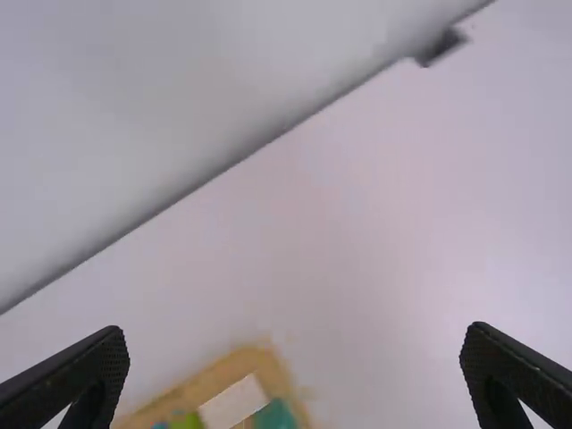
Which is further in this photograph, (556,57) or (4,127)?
(556,57)

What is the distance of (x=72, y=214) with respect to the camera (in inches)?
15.48

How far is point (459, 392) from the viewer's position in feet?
1.007

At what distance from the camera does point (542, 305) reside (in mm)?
313

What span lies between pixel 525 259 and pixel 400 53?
288 mm

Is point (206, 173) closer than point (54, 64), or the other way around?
point (54, 64)

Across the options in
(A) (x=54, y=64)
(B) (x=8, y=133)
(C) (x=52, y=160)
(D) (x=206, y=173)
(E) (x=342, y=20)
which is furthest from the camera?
(D) (x=206, y=173)

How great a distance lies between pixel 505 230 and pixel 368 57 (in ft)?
0.828

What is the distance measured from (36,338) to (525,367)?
0.516 meters

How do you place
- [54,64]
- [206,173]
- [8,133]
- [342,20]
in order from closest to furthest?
1. [54,64]
2. [8,133]
3. [342,20]
4. [206,173]

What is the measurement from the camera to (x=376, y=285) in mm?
351

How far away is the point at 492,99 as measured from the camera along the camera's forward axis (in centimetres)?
38.3

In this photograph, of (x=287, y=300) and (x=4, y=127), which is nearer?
(x=4, y=127)

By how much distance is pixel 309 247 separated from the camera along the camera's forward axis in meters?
0.378

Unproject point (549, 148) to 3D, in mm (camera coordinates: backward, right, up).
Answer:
(-353, 261, 71)

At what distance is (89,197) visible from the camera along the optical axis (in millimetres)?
384

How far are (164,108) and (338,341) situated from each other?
28.5 centimetres

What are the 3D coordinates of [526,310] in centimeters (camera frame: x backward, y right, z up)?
(-31.4, 21.2, -8.4)

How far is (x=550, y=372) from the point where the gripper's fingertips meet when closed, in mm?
57

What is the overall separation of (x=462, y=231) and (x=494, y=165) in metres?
0.080

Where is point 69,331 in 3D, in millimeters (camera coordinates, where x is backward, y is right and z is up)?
(-413, -268, -135)

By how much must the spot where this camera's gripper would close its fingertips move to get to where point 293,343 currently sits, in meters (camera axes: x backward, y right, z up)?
(-0.256, -0.001, -0.092)

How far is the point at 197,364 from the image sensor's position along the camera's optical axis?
0.366 metres

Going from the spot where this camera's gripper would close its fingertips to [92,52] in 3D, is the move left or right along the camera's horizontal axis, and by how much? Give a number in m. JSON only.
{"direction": "left", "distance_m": 0.155}

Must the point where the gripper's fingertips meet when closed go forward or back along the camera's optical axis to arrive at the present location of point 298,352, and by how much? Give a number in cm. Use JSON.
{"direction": "forward", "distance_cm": 25.3}

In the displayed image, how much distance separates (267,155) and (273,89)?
77mm

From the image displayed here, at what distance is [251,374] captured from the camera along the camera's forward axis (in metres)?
0.344
